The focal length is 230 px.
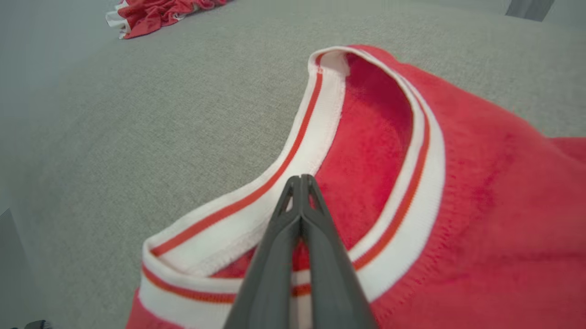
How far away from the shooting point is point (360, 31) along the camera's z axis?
22.6 cm

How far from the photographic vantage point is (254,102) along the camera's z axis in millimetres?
188

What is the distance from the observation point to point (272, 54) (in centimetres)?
23.0

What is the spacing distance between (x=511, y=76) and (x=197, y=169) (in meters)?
0.23

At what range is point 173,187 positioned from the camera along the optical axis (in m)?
0.15

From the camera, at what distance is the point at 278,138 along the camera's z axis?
157 millimetres

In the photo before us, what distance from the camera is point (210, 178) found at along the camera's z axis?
148mm

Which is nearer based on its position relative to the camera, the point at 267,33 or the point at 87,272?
the point at 87,272

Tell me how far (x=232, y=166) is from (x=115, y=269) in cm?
8.9

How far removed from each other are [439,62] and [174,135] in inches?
8.65

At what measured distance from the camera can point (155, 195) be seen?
14.9 cm

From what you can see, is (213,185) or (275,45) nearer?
(213,185)

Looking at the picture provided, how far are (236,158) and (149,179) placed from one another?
6.6cm

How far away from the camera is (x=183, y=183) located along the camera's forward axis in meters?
0.15

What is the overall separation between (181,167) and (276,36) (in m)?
0.19

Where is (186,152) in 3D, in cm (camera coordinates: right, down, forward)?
(-8.0, -0.9, 16.8)

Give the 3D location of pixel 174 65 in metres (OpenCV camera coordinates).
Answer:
(-0.137, -0.115, 0.257)

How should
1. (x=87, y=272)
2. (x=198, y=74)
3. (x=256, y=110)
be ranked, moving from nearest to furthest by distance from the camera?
1. (x=87, y=272)
2. (x=256, y=110)
3. (x=198, y=74)

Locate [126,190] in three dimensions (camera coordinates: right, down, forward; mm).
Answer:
(-118, 19, 158)

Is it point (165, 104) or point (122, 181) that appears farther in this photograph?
point (165, 104)

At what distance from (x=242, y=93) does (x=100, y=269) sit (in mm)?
158

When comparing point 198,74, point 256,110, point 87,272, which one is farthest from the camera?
point 198,74

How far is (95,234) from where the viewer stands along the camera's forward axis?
0.465 feet
